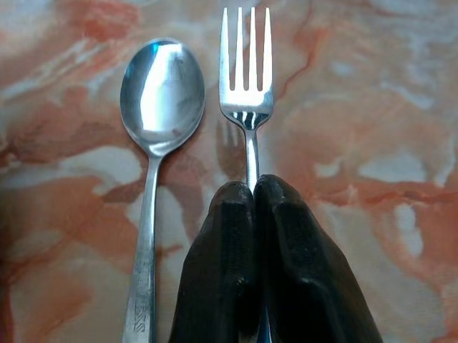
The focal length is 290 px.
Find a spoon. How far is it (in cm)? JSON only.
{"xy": [162, 89], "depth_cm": 13.6}
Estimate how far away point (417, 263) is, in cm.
12.5
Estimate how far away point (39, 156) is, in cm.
13.5
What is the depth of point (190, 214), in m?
0.126
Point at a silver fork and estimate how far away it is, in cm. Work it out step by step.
Position in the image: (248, 107)
Endpoints: (220, 100), (273, 98)
Size in pixels = √((273 - 220)² + (100 - 98)²) = 53 px
Real size ≈ 2.5 cm
Distance = focal length × real size / size in pixels = 290 × 2.5 / 53 = 13.7 cm
